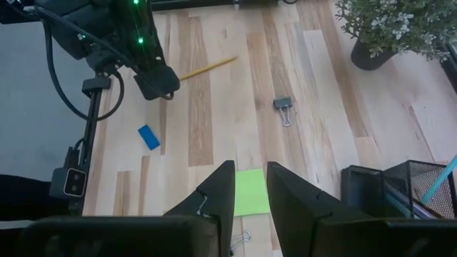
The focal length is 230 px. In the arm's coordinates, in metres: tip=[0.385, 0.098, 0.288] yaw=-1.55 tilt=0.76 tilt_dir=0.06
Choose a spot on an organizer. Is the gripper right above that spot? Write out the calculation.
Organizer: at (400, 189)
Going straight down, the gripper lands at: (242, 210)
Error right in the image ≈ 0.230 m
Error up in the image ≈ 0.025 m
Image right, in the arm's axes = (cos(yaw), sin(yaw)) = (cos(-1.55), sin(-1.55)) = (0.021, -1.000)
Image up, in the arm's axes = (-sin(yaw), cos(yaw)) = (1.000, 0.021)
Move = error right × image right + error up × image up = 0.230 × (0.021, -1.000) + 0.025 × (1.000, 0.021) = (0.030, -0.229) m
Goal = tip + move = (0.385, 0.098) + (0.030, -0.229) = (0.415, -0.131) m
Distance to move = √(0.030² + (-0.229)²) = 0.231 m
Lined up (within 0.02 m)? 0.231 ≥ 0.02, so no
